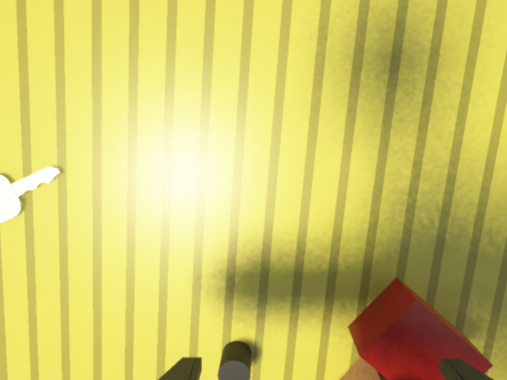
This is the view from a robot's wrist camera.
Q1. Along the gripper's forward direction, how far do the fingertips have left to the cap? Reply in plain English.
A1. The cap: 1.6 inches.

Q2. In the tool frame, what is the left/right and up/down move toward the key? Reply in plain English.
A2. Approximately 5.7 inches to the left and 2.1 inches up.

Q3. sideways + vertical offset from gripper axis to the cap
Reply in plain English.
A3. The move is 1.3 inches to the left and 1.1 inches down.

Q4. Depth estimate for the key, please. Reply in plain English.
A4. Looks like 7.8 inches.

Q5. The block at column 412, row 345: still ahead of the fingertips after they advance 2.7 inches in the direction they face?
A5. no

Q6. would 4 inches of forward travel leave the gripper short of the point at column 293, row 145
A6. no

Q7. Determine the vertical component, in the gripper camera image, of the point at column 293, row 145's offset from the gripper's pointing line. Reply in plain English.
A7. Go 3.0 inches up.

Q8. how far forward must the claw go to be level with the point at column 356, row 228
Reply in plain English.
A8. 2.4 inches forward.

